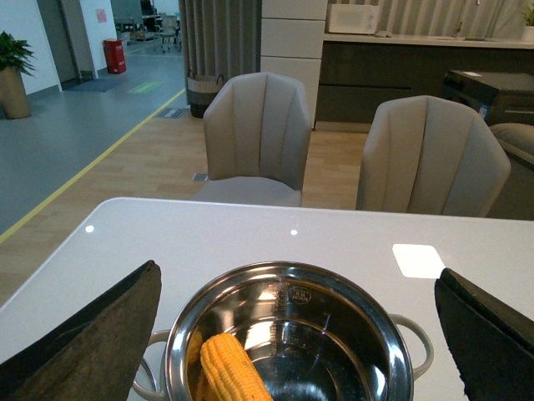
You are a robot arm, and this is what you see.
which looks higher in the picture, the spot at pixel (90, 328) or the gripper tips The gripper tips.
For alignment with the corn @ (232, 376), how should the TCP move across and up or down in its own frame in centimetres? Left 4.2 centimetres and down 23.8 centimetres.
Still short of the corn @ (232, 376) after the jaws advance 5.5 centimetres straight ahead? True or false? True.
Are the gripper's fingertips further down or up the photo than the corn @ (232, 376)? Up.
